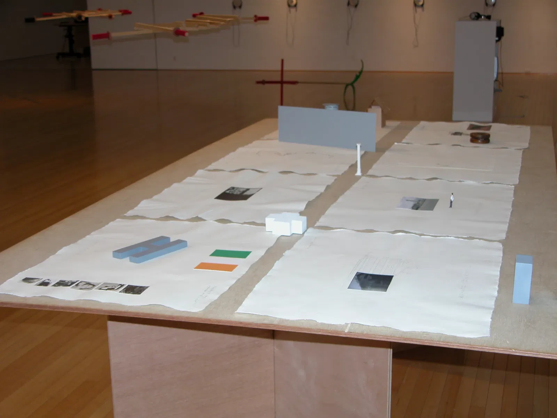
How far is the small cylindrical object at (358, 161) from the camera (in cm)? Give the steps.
Edge pixels: (358, 143), (358, 176)
True span ≈ 12.6 cm
Span in the image = 176 - 143 = 33 px
Focal length ≈ 930 px
Distance = focal length · true span / span in the image = 930 · 12.6 / 33 = 355.1 cm
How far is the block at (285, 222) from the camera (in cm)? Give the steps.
Edge pixels: (265, 224), (306, 224)
True span ≈ 12.5 cm
Span in the image = 306 - 265 = 41 px
Distance = focal length · true span / span in the image = 930 · 12.5 / 41 = 283.5 cm
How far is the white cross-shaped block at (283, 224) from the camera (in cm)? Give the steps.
Edge pixels: (265, 224), (306, 223)
True span ≈ 12.5 cm
Span in the image = √((306 - 265)² + (224 - 223)²) = 41 px
Distance = focal length · true span / span in the image = 930 · 12.5 / 41 = 283.5 cm
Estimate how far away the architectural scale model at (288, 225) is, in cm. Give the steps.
Edge pixels: (265, 224), (306, 224)
True span ≈ 12.5 cm
Span in the image = 306 - 265 = 41 px
Distance = focal length · true span / span in the image = 930 · 12.5 / 41 = 283.5 cm
